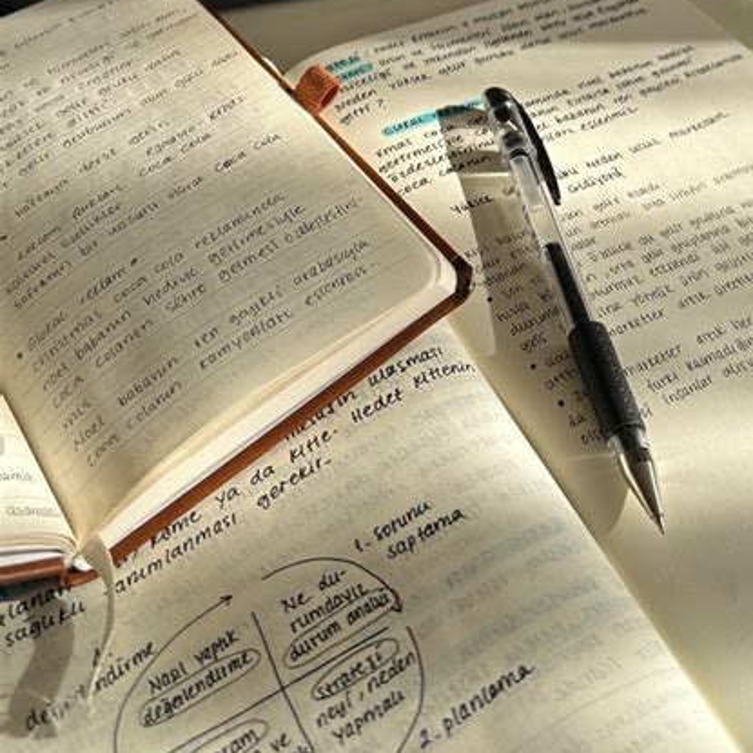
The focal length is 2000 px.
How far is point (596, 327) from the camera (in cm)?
60.6
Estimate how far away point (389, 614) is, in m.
0.549
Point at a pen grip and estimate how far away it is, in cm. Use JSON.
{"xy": [603, 378], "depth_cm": 59.4}
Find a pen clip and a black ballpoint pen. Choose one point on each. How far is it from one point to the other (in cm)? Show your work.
Pen clip: at (541, 156), depth: about 65.3 cm
Black ballpoint pen: at (574, 298), depth: about 61.3 cm
Difference in the image plane: about 4.3 cm
Depth difference = 65.3 - 61.3 = 4.0 cm
Total distance = sqrt(difference in the image plane^2 + depth difference^2) = sqrt(4.3^2 + 4.0^2) = 5.9 cm
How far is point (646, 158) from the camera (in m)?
0.667
